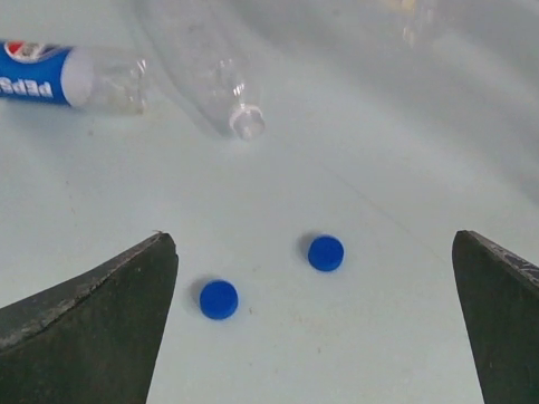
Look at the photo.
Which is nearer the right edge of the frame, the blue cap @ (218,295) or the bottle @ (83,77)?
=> The blue cap
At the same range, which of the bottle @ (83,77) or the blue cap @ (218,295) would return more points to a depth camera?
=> The bottle
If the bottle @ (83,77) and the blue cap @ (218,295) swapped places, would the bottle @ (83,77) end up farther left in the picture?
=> No
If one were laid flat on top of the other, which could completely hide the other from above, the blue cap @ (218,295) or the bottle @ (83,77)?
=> The bottle
